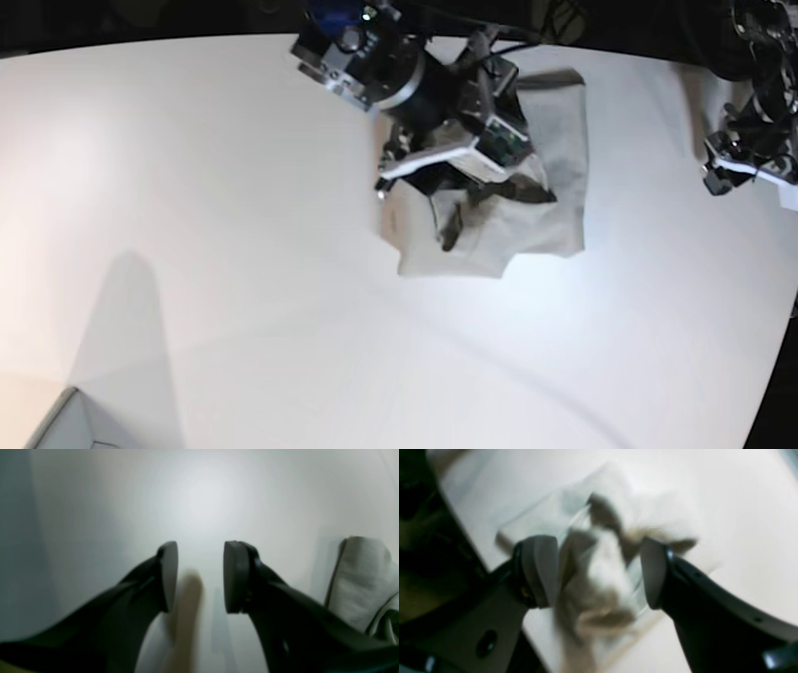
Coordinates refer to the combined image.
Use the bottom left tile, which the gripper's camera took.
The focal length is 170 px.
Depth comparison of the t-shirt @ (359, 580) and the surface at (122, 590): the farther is the t-shirt @ (359, 580).
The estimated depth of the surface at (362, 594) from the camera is 17.8 centimetres.
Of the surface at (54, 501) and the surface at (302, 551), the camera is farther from the surface at (302, 551).
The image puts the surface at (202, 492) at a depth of 16.2 centimetres.
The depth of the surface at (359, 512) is 21.9 centimetres.
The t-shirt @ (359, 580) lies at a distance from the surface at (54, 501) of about 29.4 centimetres.
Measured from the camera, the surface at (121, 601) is 6.3 centimetres away.
